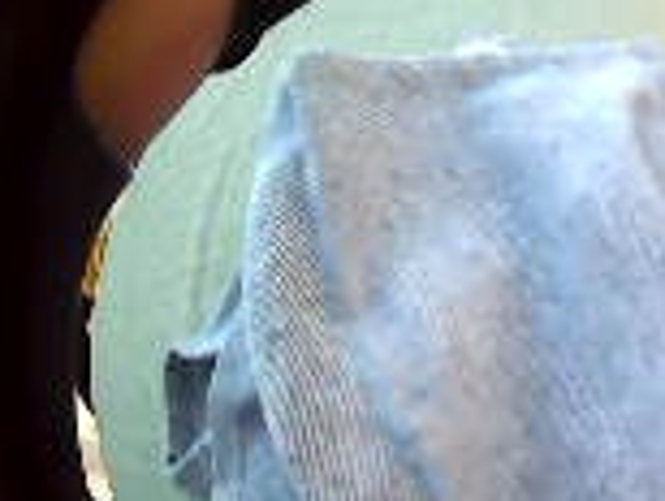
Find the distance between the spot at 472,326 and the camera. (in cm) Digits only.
9.7
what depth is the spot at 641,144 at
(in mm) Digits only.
89
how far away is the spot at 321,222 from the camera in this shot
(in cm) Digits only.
11.8
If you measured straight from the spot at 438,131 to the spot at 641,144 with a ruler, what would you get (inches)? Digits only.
3.1
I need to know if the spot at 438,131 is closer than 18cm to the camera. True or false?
True.
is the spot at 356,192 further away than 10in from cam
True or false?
False.
